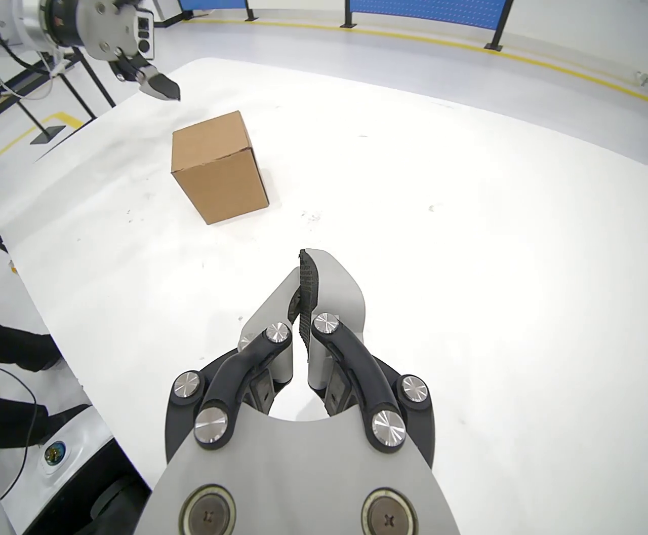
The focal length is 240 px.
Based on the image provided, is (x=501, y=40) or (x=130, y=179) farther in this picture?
(x=501, y=40)

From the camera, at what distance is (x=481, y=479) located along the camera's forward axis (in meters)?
0.150

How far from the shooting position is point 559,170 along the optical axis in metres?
0.273

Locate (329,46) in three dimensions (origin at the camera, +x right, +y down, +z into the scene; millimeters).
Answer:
(209, -1926, 2049)

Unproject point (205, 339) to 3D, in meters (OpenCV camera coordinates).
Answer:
(-0.096, 0.072, 0.232)

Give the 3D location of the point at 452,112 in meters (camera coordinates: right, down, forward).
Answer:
(0.225, -0.233, 0.354)

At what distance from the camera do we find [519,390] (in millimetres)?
172

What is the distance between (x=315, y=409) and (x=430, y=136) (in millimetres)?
370

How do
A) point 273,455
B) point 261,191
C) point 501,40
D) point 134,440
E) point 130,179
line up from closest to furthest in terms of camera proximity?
point 273,455, point 134,440, point 261,191, point 130,179, point 501,40

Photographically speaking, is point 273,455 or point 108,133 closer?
point 273,455

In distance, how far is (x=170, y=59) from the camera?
7.588 ft

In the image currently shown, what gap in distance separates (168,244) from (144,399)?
16.9 cm

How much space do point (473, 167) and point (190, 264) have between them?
1.202ft

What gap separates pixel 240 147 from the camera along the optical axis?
0.240m

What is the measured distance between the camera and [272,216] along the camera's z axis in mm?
298

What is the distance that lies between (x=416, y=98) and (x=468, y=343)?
392mm

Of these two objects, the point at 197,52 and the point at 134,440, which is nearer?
the point at 134,440

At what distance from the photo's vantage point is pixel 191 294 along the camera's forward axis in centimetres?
25.9

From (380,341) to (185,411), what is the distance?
6.71 inches

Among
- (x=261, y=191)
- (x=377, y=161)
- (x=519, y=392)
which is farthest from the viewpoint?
(x=377, y=161)

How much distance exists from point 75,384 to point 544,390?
1282mm

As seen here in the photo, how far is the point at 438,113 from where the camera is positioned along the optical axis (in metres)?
0.357

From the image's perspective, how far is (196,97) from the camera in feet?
1.595
